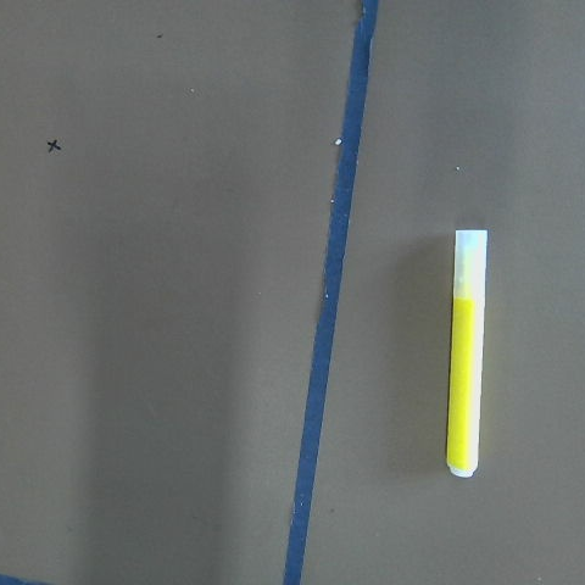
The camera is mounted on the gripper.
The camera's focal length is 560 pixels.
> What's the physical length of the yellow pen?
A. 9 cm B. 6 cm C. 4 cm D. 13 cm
D
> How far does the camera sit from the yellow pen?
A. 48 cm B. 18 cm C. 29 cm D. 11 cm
C
